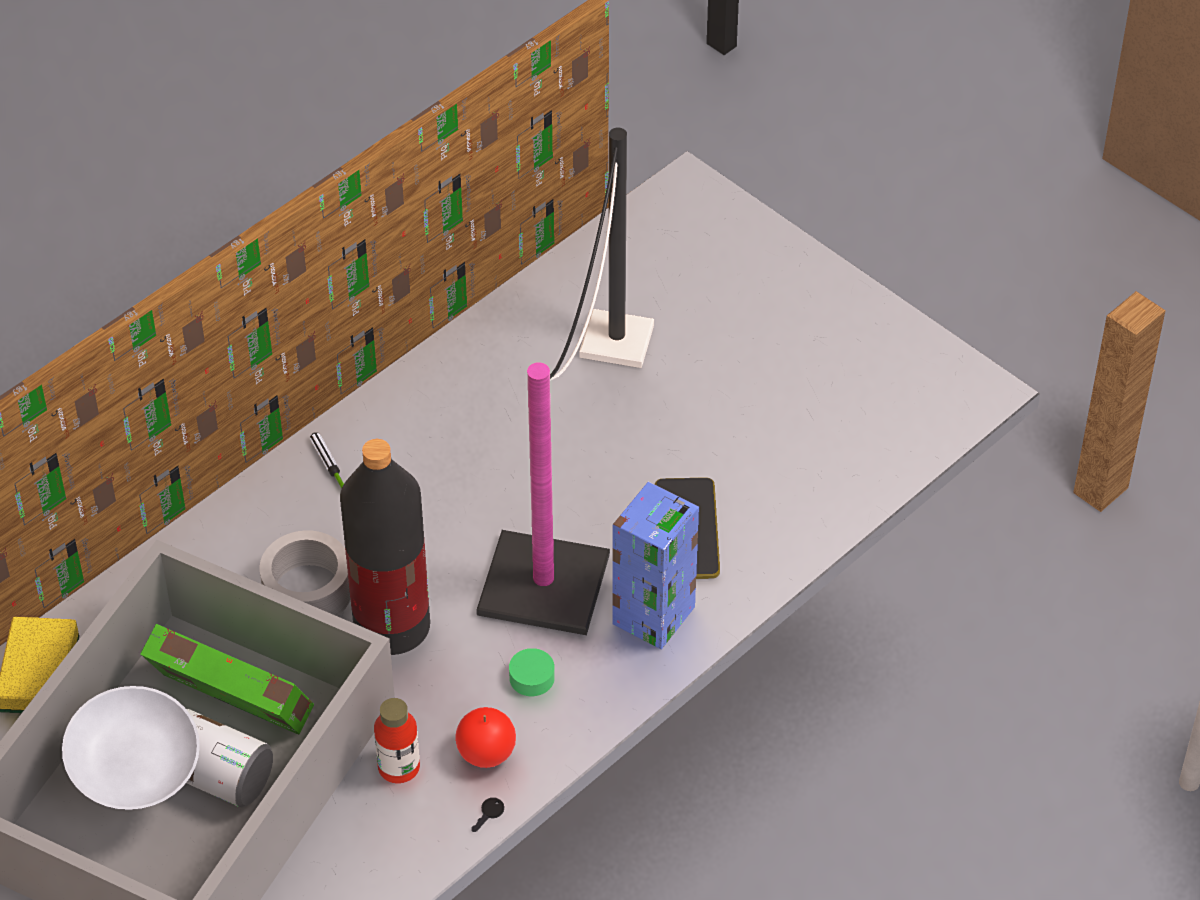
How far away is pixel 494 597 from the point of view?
347.4cm

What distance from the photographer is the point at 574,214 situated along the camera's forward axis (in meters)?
4.16

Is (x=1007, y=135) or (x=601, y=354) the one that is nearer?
(x=601, y=354)

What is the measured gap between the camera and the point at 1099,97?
5.03m

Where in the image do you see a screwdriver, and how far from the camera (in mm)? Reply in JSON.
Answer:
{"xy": [326, 456], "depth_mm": 3612}

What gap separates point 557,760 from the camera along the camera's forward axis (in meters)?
3.35

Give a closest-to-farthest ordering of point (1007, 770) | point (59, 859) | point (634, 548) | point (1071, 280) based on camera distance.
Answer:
point (59, 859) → point (634, 548) → point (1007, 770) → point (1071, 280)

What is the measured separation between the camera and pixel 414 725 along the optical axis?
328.2cm

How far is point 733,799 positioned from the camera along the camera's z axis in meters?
4.14

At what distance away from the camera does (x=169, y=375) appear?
367.2 cm

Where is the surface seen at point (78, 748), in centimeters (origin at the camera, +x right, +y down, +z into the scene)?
(-55.9, 32.0, 325.4)

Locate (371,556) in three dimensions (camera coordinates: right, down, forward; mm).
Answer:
(-249, 116, 3303)

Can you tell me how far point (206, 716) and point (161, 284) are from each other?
150.6 centimetres

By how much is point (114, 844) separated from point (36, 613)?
0.55 meters

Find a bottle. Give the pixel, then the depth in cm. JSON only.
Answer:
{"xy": [386, 549], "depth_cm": 329.3}

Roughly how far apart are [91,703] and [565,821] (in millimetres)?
1016

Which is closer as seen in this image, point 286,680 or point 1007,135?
point 286,680

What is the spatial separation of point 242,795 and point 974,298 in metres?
1.86

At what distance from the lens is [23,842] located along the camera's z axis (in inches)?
123.66
